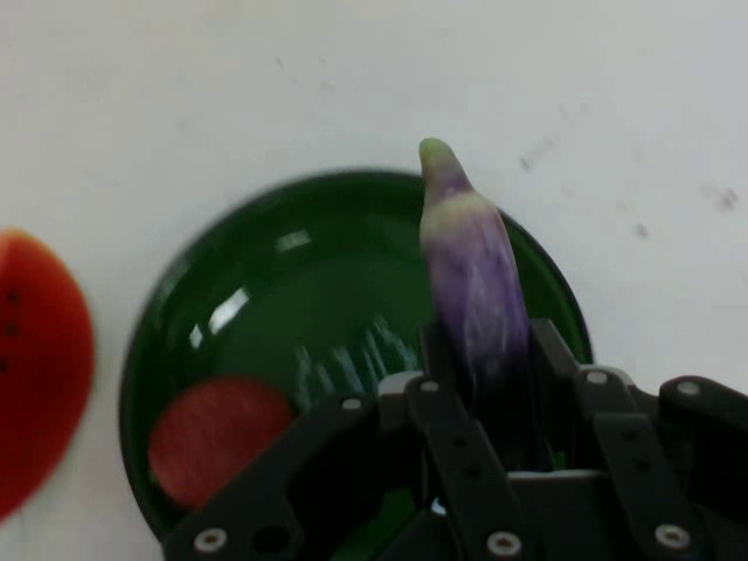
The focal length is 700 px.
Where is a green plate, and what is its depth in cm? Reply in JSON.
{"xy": [299, 295], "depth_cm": 35.8}
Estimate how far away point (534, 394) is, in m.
0.17
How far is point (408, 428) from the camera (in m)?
0.14
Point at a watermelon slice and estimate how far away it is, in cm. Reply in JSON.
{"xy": [44, 321], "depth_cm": 33.1}
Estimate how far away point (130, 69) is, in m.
0.41
